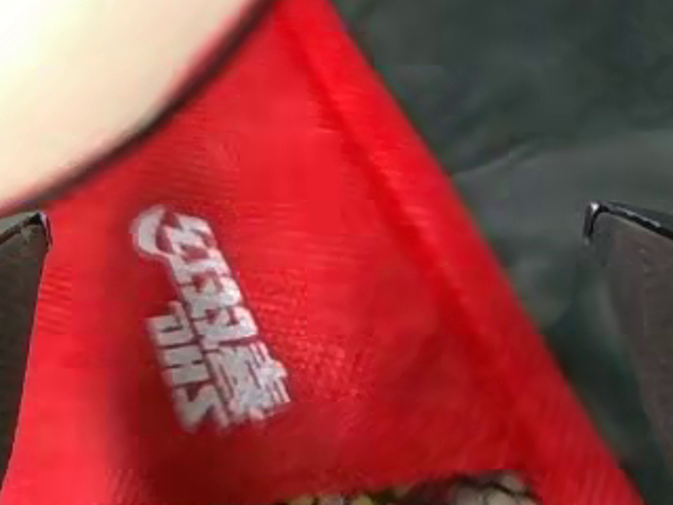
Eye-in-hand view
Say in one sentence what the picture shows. The picture shows a piece of red fabric with white printed characters between two dark gripper jaws, with a dark surface on the right and a pale rounded shape at the upper left.
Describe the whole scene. A blurry close-up shows bright red fabric with white lettering printed on it, lying against a dark, wrinkled-looking surface. A pale, rounded shape with a dark edge covers the upper left corner, and a patch of small, light, mottled shapes shows at the bottom. Dark gripper jaws poke in from the left and right edges.
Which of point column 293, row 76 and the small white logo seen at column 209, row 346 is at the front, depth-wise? small white logo seen at column 209, row 346
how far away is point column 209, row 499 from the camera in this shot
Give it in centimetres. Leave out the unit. 12.3
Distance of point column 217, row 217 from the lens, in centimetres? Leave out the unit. 13.9
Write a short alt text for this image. Red fabric with white logo, close up
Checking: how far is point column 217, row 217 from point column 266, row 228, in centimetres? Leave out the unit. 0.8
